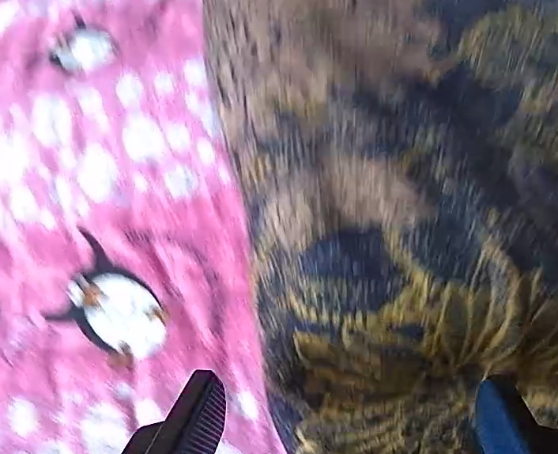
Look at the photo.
deeper of pixel [178, 28] and pixel [118, 269] = pixel [178, 28]
deeper of pixel [273, 433] and pixel [35, 113] = pixel [35, 113]
pixel [141, 140] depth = 18.8 cm
